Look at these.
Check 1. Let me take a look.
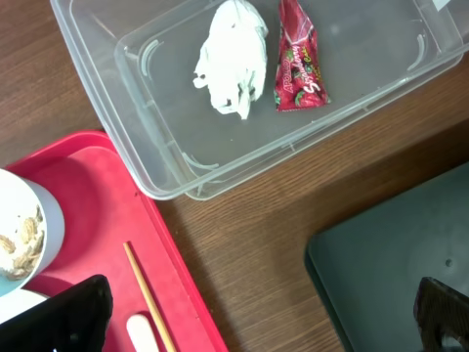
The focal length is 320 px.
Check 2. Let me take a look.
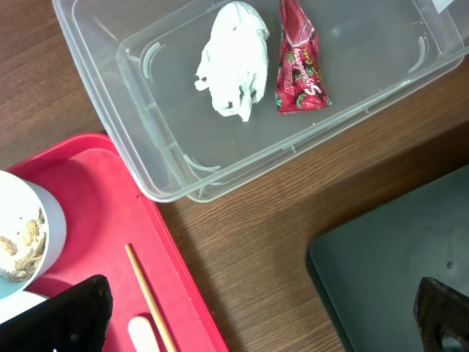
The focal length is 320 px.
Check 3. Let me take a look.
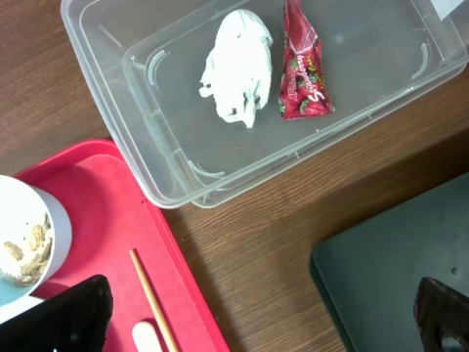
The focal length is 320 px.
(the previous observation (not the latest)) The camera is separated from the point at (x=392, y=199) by 12 inches.
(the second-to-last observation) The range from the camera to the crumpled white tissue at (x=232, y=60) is 12 inches.
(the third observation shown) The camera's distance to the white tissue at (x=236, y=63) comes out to 12 inches.
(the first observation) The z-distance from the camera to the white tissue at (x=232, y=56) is 12 inches.
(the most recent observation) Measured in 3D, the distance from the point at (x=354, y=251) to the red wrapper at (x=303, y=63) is 8 inches.
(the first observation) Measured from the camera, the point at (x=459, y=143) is 12 inches away.
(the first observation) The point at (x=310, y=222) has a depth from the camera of 12 inches.
